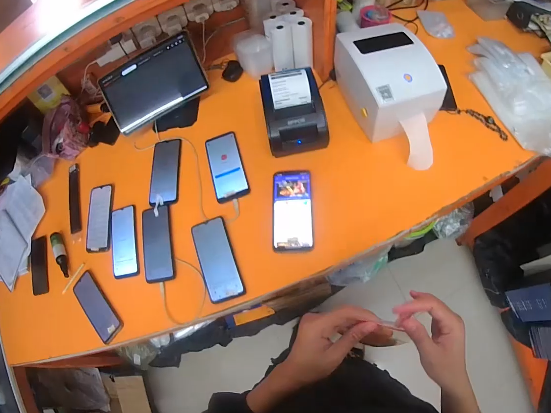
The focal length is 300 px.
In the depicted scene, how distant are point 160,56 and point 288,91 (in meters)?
0.324

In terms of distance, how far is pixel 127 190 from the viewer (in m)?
0.677

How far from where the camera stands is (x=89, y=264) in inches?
24.62

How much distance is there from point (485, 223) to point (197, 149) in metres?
1.003

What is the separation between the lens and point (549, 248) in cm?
85.5

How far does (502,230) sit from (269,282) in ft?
3.753

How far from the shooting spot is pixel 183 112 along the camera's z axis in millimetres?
728

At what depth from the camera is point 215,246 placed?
1.935 ft

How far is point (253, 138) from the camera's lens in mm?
675

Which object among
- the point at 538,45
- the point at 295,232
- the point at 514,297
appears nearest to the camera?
the point at 295,232

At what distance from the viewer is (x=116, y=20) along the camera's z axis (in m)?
0.346

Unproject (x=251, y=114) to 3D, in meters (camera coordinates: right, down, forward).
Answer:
(-0.061, -0.218, 0.700)

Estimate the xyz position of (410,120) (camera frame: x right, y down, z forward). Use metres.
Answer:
(0.271, -0.172, 0.552)

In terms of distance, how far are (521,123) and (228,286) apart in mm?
791

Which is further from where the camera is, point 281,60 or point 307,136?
point 281,60

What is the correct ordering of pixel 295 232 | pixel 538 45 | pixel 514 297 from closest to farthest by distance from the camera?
1. pixel 295 232
2. pixel 538 45
3. pixel 514 297

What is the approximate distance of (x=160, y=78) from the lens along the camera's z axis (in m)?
0.634

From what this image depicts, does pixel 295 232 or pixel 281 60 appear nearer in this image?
pixel 295 232

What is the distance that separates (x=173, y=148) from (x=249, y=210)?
256mm

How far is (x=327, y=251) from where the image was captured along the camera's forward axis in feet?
1.845

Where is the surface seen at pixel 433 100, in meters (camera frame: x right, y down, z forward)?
(0.316, -0.213, 0.526)

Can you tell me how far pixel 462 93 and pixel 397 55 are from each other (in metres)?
0.268
